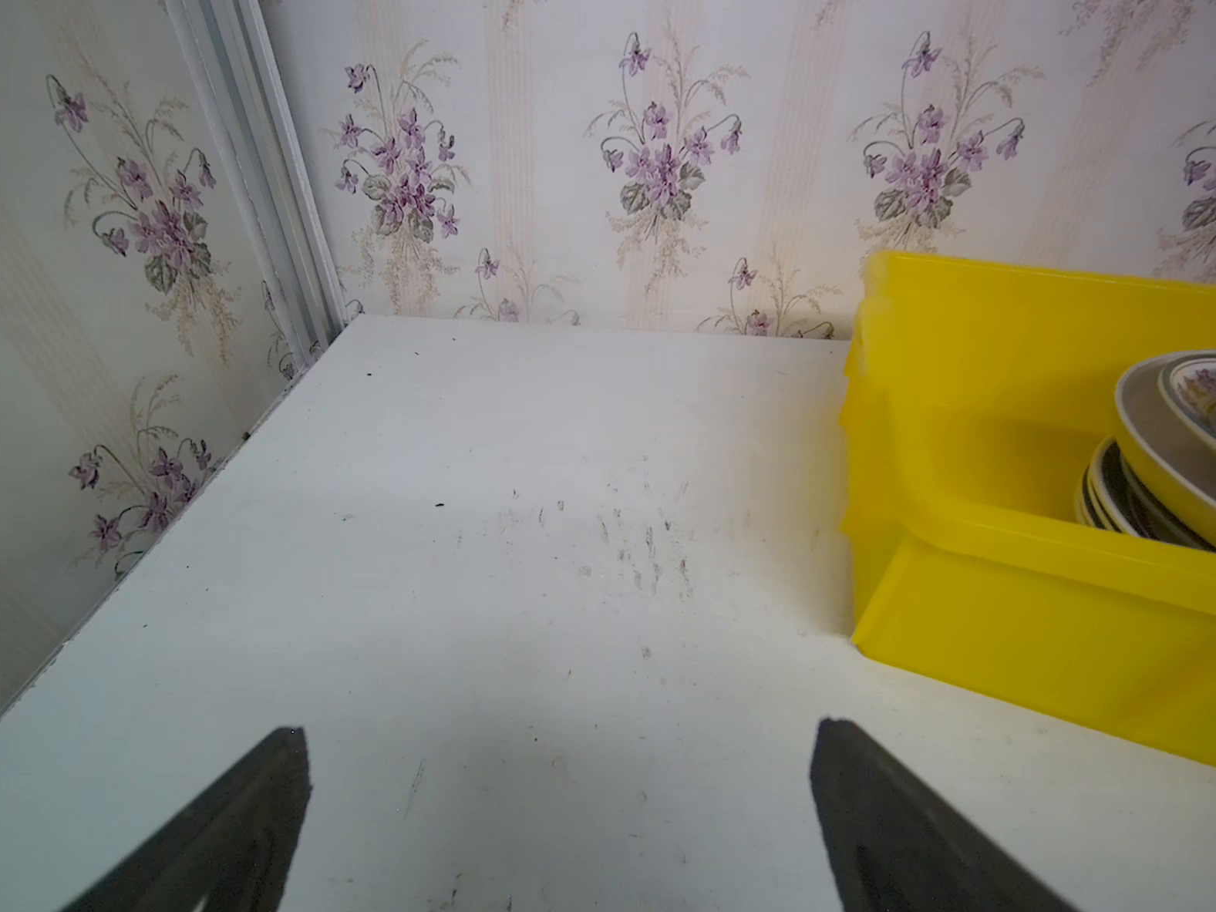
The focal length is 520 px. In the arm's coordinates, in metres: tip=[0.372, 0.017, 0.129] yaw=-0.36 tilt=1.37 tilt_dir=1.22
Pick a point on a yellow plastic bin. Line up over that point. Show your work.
Yellow plastic bin: pixel (1137, 637)
Where the gripper would land: below the image
Gap right in the image ≈ 0.194 m
Gap up in the image ≈ 0.058 m
Image right, in the arm's axes = (cos(yaw), sin(yaw)) = (cos(-0.36), sin(-0.36)) = (0.936, -0.352)
Image up, in the arm's axes = (-sin(yaw), cos(yaw)) = (0.352, 0.936)
Move = gap right × image right + gap up × image up = 0.194 × (0.936, -0.352) + 0.058 × (0.352, 0.936) = (0.202, -0.014) m
Goal = tip + move = (0.372, 0.017) + (0.202, -0.014) = (0.574, 0.003) m
Length of the move = √(0.202² + (-0.014)²) = 0.202 m
Already lined up (within 0.02 m)? 0.202 ≥ 0.02, so no
